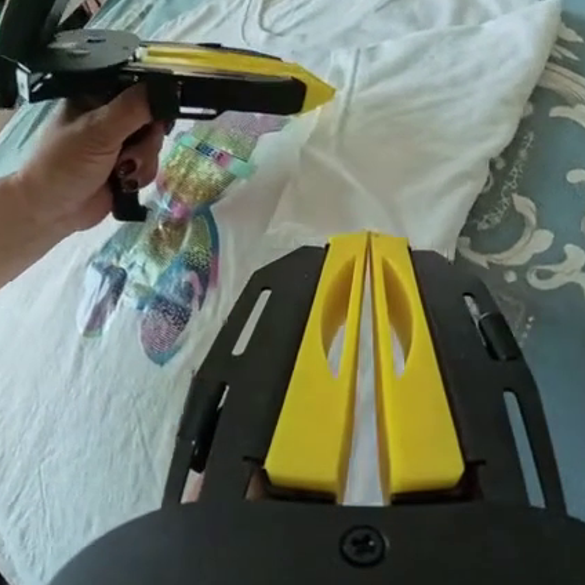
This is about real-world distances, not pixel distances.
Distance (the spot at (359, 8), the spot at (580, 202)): 30.1 cm
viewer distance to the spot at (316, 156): 27.8 cm
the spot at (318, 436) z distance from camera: 6.8 cm
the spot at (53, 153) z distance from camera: 18.3 cm
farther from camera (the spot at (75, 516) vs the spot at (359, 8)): the spot at (359, 8)
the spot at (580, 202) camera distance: 17.9 cm
